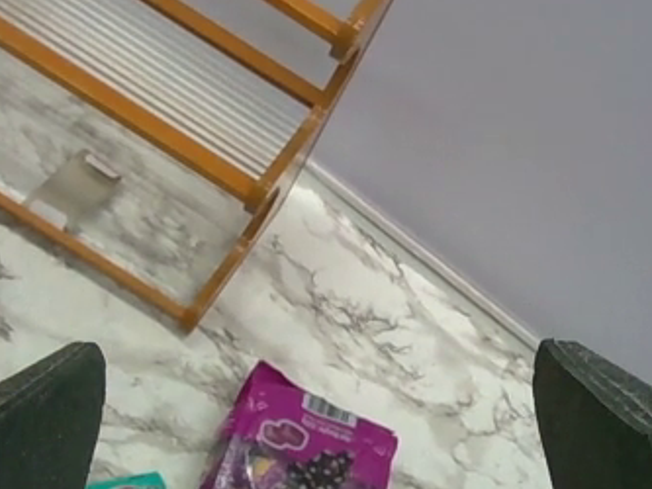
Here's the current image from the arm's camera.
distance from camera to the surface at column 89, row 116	76.3 centimeters
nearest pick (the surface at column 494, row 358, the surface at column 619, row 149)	the surface at column 619, row 149
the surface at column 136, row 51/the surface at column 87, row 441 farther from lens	the surface at column 136, row 51
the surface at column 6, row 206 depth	65.1 centimeters
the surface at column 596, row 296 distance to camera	75.1 centimeters
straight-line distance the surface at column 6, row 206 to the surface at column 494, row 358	47.8 centimeters
